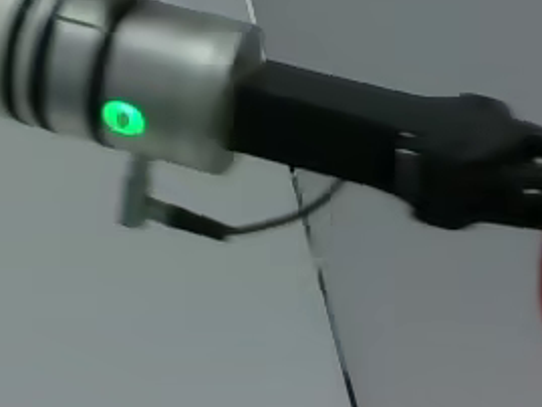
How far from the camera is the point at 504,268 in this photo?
0.813 meters

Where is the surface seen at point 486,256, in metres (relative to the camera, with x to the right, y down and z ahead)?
(0.140, 0.035, 0.823)

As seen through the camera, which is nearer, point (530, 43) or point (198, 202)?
point (530, 43)

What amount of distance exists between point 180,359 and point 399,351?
16.5 centimetres

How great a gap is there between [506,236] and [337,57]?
0.631ft

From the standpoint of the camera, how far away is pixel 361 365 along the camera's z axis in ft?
3.213

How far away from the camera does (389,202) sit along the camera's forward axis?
89.7 centimetres

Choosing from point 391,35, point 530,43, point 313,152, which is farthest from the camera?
point 391,35

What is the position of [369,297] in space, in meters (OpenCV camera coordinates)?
(0.075, 0.071, 0.946)

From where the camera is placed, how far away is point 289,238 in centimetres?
98.5

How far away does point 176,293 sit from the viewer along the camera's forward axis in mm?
940

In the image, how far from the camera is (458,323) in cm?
86.5

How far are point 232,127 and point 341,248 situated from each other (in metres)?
0.495

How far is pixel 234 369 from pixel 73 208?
181 mm

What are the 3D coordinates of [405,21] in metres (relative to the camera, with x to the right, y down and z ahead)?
(0.090, -0.123, 0.831)

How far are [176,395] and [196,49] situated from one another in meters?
0.512

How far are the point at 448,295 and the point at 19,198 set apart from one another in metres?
0.316

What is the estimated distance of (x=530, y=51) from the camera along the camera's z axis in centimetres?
74.5

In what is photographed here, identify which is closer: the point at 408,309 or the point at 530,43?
the point at 530,43

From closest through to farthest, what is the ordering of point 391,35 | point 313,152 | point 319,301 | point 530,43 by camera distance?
point 313,152 → point 530,43 → point 391,35 → point 319,301

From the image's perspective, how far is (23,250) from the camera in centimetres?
88.9

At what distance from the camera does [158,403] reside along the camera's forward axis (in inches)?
36.53
